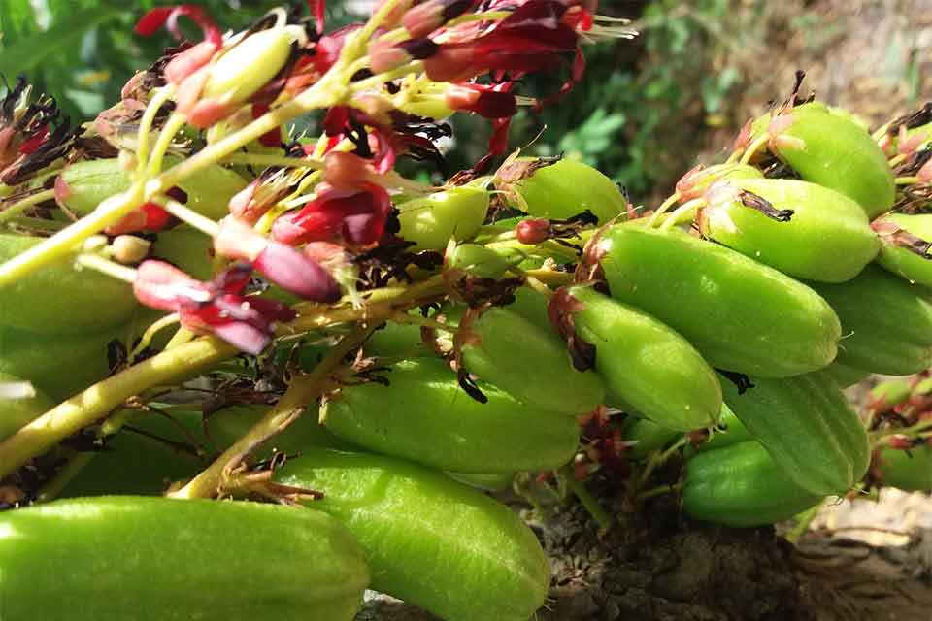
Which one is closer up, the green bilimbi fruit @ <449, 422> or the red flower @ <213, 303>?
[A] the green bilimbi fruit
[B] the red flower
B

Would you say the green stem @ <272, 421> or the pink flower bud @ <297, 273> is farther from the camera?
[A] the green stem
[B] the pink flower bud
A

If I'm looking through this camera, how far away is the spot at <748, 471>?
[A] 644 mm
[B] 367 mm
B

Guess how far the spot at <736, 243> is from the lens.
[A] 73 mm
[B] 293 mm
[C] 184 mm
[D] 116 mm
B

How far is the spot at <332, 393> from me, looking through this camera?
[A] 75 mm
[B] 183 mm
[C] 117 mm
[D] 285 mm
D

